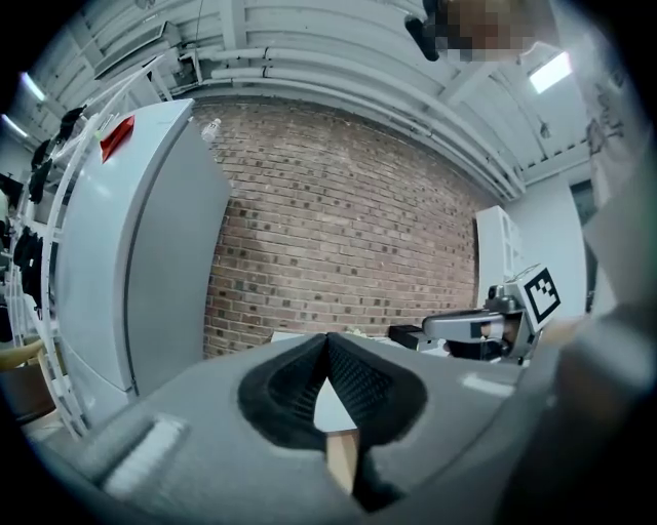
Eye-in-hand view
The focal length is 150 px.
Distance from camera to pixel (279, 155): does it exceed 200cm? No.
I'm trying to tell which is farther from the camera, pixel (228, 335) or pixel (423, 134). Pixel (423, 134) is the farther one.
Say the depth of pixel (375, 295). Looks like 94.7cm.
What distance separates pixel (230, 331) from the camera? Around 74.0cm.
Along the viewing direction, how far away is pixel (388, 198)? It's 104.1cm away.
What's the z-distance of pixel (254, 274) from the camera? It's about 80.3cm away.
